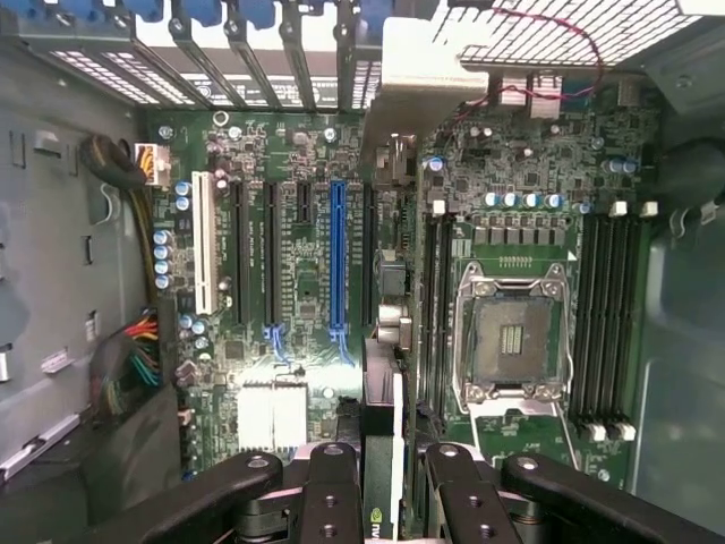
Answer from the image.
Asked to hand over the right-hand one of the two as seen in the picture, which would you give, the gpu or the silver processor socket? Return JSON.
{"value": "the silver processor socket"}
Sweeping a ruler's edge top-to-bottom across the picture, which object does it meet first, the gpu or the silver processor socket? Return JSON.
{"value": "the silver processor socket"}
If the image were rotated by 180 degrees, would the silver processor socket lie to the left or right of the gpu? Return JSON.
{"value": "left"}
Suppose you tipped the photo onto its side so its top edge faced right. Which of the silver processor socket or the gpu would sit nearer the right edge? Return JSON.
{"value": "the silver processor socket"}
